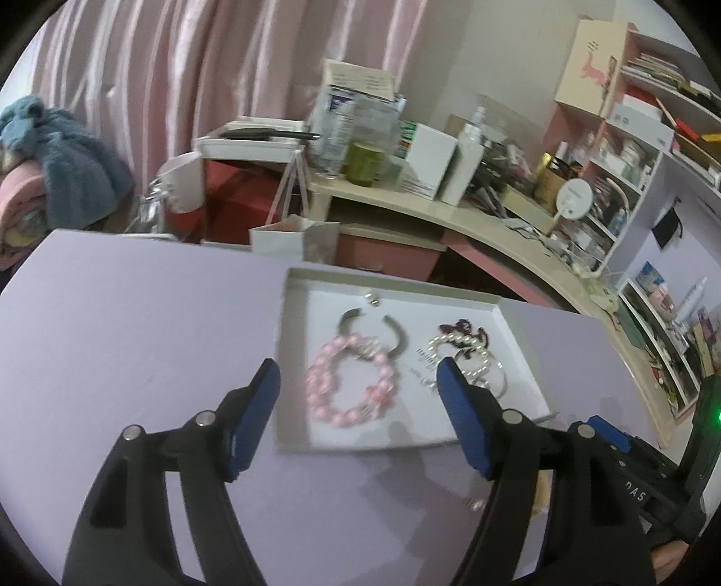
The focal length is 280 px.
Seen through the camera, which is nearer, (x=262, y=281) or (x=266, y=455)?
(x=266, y=455)

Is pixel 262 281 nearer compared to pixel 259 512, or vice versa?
pixel 259 512

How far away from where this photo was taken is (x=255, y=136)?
49.7cm

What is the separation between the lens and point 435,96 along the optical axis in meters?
0.78

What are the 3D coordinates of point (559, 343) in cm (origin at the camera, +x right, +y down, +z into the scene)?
(33.7, 8.2, 37.1)

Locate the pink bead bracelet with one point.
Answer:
(352,383)

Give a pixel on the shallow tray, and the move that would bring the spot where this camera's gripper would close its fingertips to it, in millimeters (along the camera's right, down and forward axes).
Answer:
(289, 361), offset (-62, 24, 105)

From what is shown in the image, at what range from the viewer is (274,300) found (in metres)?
0.28

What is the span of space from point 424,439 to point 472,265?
70.4 centimetres

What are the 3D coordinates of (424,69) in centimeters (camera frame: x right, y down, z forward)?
(22.3, -77.1, 69.6)

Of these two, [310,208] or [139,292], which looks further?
[310,208]

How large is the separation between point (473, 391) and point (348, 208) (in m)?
0.64

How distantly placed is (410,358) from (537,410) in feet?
0.58

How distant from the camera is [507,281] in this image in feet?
2.19

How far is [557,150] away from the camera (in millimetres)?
892

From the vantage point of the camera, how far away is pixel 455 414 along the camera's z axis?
91 mm

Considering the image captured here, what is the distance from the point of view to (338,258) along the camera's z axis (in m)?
0.71

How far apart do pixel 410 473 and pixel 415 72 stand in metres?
1.05

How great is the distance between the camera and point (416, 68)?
69.1cm
